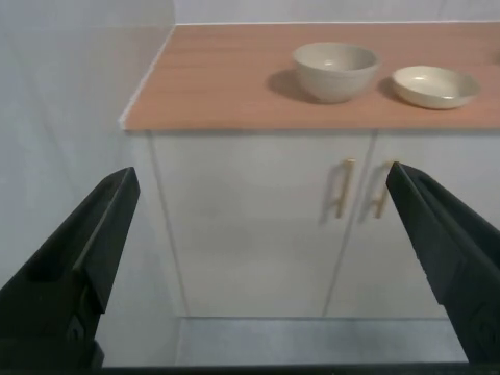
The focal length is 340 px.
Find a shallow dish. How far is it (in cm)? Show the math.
Pixel: (433, 85)
Opposite edges: (393, 87), (478, 87)
Size in pixels = 478 − 393 = 85 px
Real size ≈ 14.6 cm
Distance from the camera = focal length × real size ÷ size in pixels = 340 × 14.6 ÷ 85 = 58.4 cm
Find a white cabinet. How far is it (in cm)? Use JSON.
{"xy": [261, 218], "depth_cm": 71.5}
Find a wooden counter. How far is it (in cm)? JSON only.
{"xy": [219, 72], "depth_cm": 70.1}
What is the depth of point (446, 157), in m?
0.62
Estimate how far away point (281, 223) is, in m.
0.73
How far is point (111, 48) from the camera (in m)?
0.50
